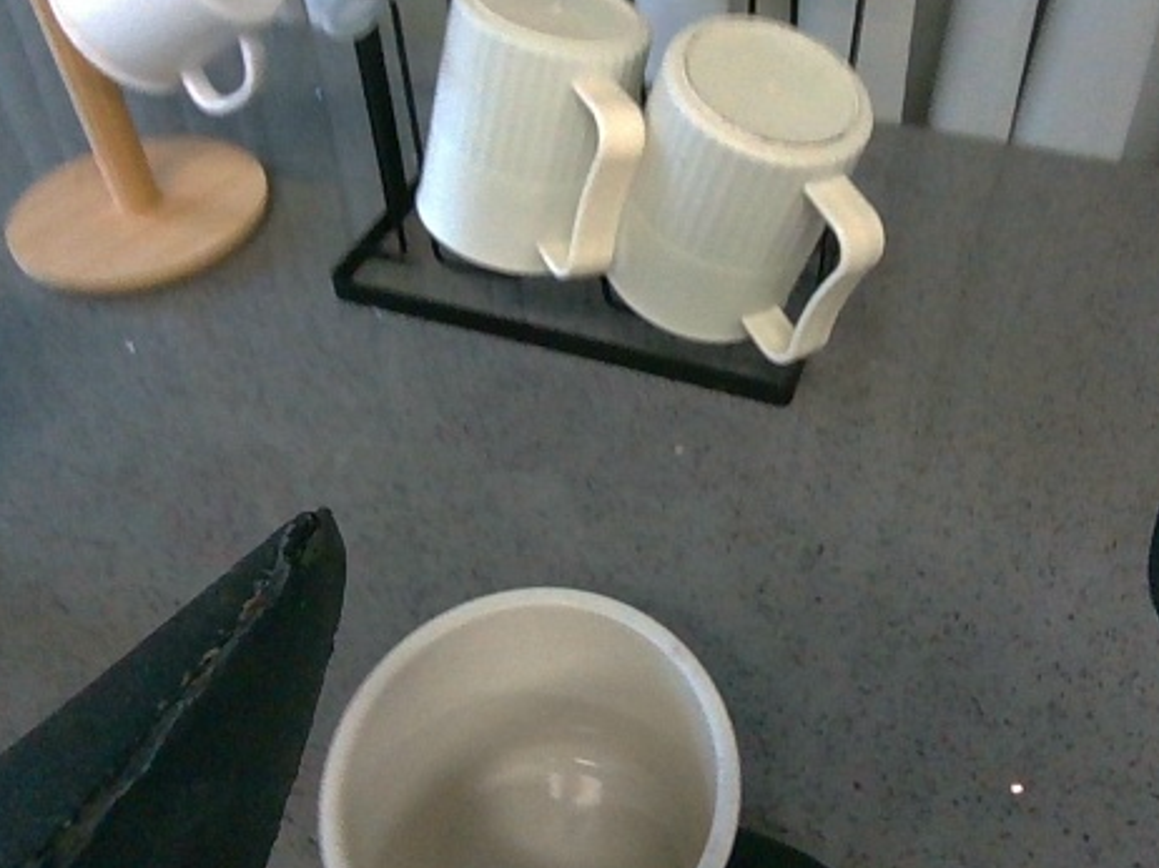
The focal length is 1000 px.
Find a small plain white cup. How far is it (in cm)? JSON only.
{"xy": [538, 746], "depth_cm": 30.4}
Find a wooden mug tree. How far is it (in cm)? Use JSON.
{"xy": [136, 217], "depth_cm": 51.8}
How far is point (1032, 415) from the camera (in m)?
0.429
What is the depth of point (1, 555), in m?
0.374
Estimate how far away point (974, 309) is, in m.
0.481
